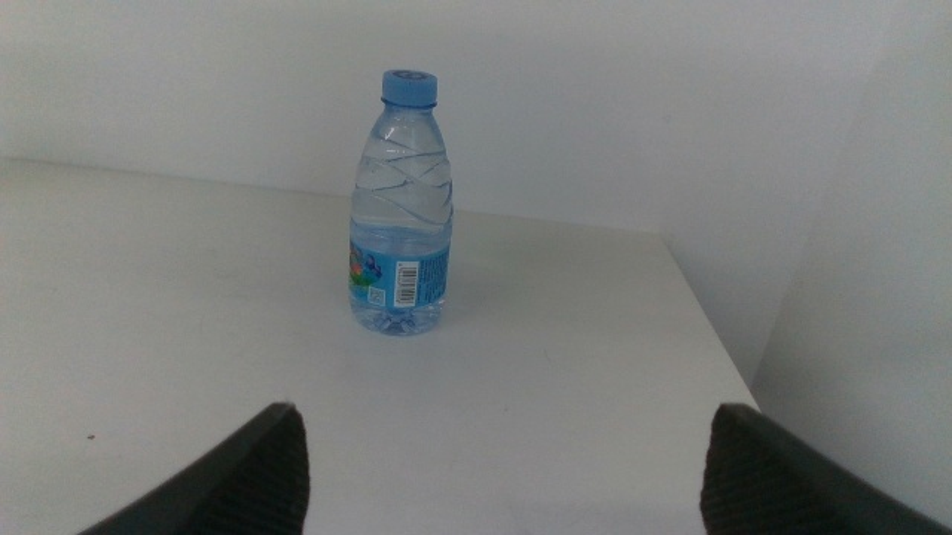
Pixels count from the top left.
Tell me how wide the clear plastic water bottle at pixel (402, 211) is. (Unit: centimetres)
6cm
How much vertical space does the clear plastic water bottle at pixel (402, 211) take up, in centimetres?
16cm
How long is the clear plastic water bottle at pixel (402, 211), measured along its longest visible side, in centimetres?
17cm
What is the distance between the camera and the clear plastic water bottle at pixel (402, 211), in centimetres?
42cm
